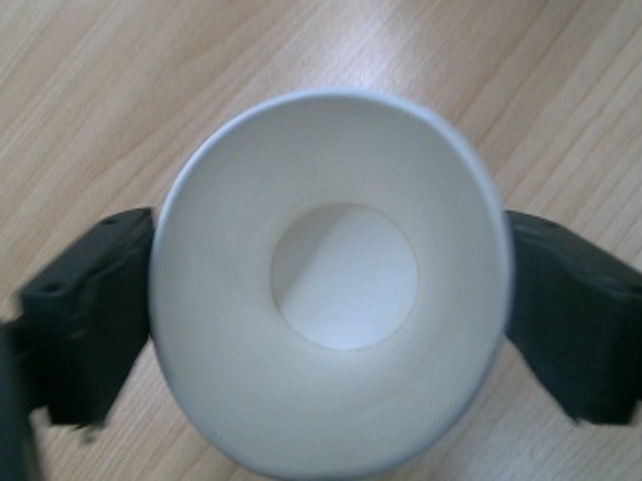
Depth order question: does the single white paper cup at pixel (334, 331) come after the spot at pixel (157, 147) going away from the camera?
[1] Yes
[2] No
[2]
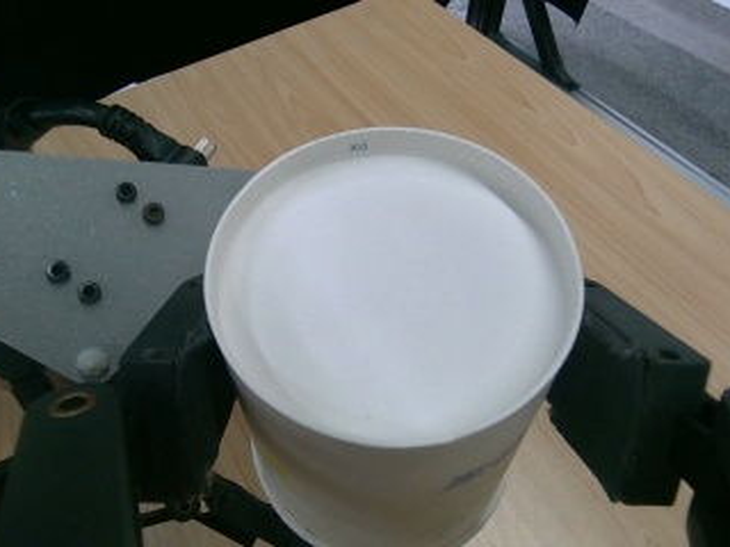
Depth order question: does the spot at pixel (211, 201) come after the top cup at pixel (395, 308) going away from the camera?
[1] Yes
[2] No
[1]
